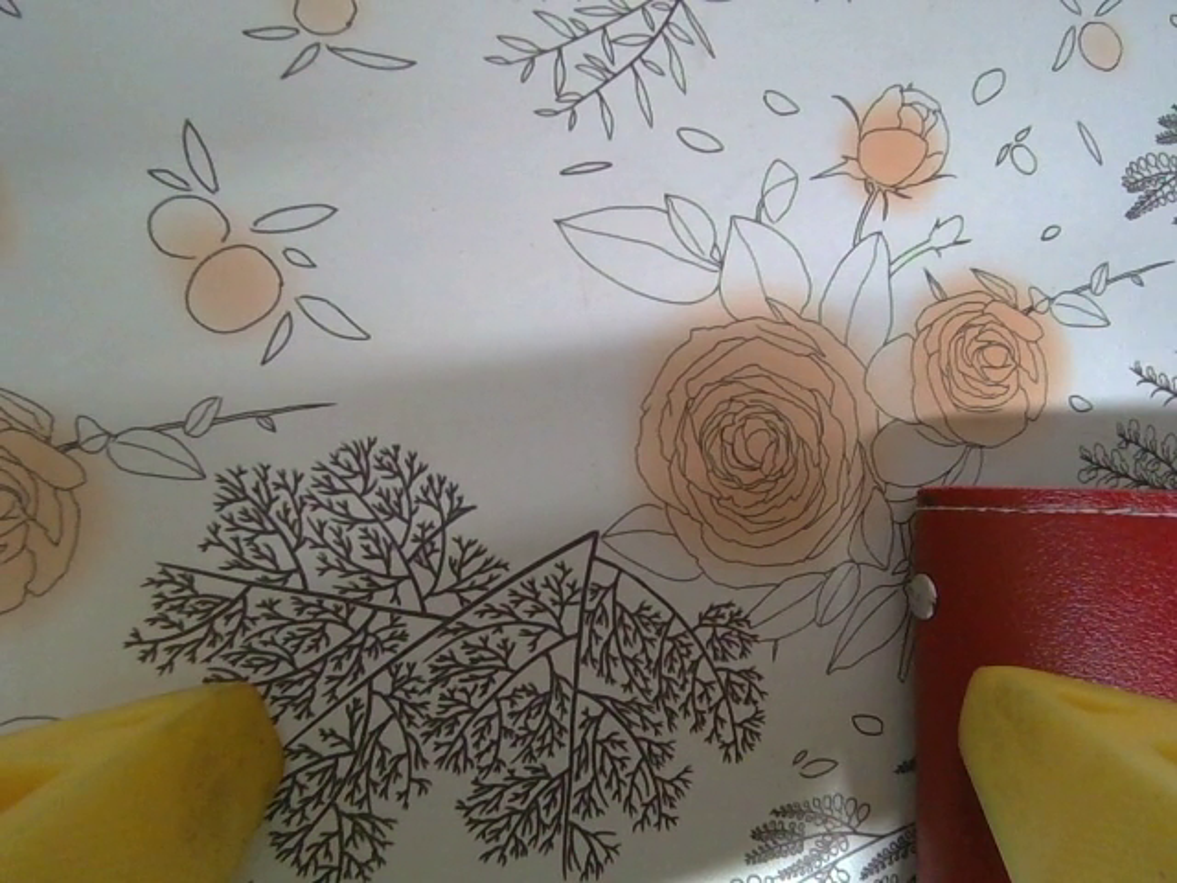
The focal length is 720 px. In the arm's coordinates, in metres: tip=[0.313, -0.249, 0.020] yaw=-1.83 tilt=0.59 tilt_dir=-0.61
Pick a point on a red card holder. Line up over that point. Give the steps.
Red card holder: at (1052, 580)
Spot straight below the gripper: (595, 689)
Error right in the picture: about 0.060 m
Error up in the picture: about 0.015 m
Picture right, in the arm's axes = (cos(yaw), sin(yaw)) = (cos(-1.83), sin(-1.83)) = (-0.256, -0.967)
Picture up, in the arm's axes = (-sin(yaw), cos(yaw)) = (0.967, -0.256)
Move = error right * picture right + error up * picture up = 0.060 * (-0.256, -0.967) + 0.015 * (0.967, -0.256) = (-0.001, -0.062) m
Target = tip + move = (0.313, -0.249) + (-0.001, -0.062) = (0.312, -0.311) m
Distance to move = sqrt((-0.001)^2 + (-0.062)^2) = 0.062 m
Already lined up (within 0.02 m)? 0.062 >= 0.02, so no
